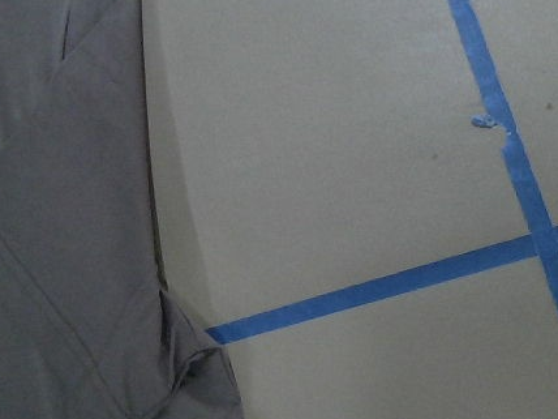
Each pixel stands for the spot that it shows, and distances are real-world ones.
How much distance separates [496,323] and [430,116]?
9.9 cm

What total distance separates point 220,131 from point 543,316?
0.587ft

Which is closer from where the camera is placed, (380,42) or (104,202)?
(380,42)

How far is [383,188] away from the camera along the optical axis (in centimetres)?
28.7

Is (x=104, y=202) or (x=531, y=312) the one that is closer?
(x=531, y=312)

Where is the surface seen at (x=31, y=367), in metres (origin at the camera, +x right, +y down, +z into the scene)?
(-0.134, 0.085, 0.330)

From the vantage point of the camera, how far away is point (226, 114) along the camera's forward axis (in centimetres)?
31.7

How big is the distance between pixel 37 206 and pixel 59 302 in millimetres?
57

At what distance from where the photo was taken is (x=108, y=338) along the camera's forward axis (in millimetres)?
316

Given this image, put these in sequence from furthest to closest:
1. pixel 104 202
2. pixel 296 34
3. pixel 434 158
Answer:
pixel 104 202, pixel 296 34, pixel 434 158

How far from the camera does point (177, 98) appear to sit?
32.7cm

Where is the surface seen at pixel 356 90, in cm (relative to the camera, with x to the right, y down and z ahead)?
(3.8, -5.9, 29.7)

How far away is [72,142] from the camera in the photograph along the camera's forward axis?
34.3cm

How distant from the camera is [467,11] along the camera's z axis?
0.284 metres

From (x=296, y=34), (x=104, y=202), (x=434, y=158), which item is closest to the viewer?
(x=434, y=158)

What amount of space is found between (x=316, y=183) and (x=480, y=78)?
91mm

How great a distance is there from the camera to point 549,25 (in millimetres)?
272

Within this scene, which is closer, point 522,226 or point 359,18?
point 522,226

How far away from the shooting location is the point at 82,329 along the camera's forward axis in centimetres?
32.2

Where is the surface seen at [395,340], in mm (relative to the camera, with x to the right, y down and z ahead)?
(54, 60, 277)

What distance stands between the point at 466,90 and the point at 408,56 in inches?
1.28

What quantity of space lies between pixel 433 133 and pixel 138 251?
0.529 feet

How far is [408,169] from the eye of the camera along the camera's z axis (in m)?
0.284
